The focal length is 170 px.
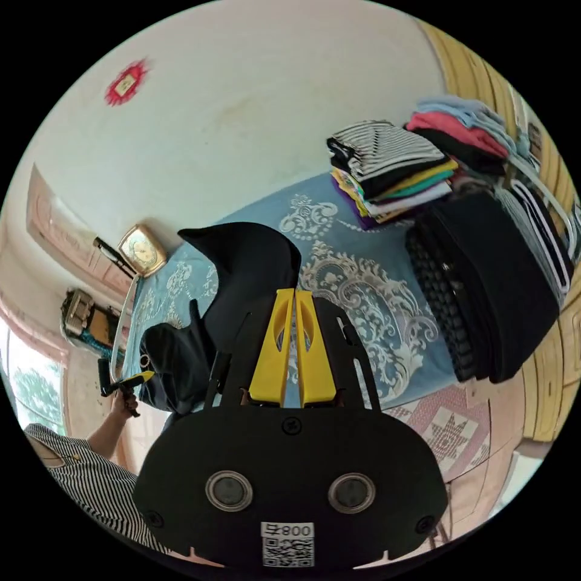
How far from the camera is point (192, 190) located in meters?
0.660

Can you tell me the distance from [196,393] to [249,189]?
2.867 ft

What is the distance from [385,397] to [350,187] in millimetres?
590

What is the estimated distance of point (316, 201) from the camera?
0.596m

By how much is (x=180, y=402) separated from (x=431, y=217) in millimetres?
818

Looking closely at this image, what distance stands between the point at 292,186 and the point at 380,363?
79.3cm

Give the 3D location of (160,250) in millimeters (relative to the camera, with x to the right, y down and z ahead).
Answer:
(-837, -280, 848)

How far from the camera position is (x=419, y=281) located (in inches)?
12.69

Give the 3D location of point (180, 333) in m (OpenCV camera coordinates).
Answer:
(-0.431, 0.145, 0.551)

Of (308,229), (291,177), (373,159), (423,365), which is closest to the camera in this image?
(423,365)

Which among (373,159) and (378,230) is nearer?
(373,159)

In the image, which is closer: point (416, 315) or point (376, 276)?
point (416, 315)

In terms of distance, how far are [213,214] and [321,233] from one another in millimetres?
643

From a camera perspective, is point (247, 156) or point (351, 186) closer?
point (351, 186)

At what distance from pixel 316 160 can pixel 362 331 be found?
76.0 centimetres

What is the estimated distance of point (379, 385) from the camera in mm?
274

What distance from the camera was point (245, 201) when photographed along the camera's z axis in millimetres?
777

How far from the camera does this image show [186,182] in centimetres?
61.4

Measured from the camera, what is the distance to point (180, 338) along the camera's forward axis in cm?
53.6

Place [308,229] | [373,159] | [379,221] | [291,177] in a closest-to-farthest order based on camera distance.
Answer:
[373,159] < [379,221] < [308,229] < [291,177]

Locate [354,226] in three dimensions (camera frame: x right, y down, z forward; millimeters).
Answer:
(187, -209, 477)

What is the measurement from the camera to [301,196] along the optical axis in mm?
645

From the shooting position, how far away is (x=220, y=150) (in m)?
0.534
